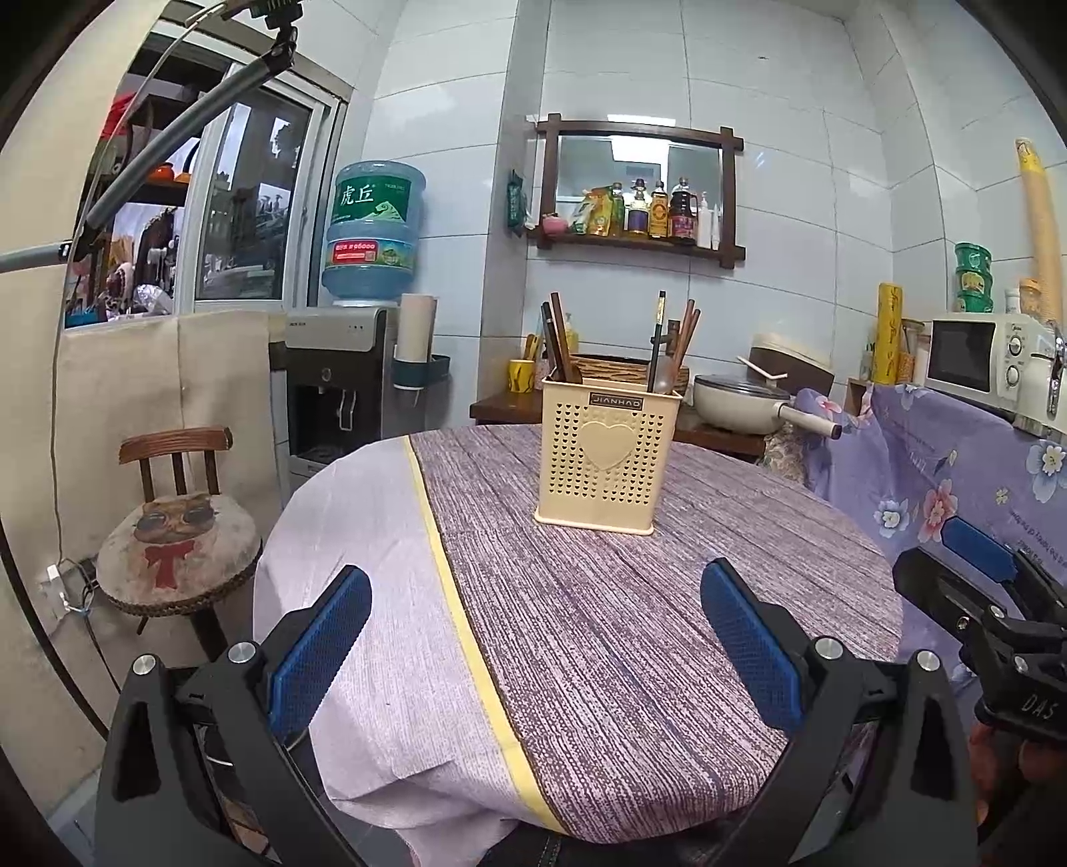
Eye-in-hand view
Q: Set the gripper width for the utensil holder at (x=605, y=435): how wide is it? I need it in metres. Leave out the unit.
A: 0.129
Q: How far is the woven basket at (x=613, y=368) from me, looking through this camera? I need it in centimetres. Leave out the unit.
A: 101.2
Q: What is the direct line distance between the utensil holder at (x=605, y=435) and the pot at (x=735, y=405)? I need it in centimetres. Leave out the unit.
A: 68.5
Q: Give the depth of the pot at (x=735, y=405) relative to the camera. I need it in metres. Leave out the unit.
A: 0.930
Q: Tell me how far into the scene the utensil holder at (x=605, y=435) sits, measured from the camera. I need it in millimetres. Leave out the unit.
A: 403
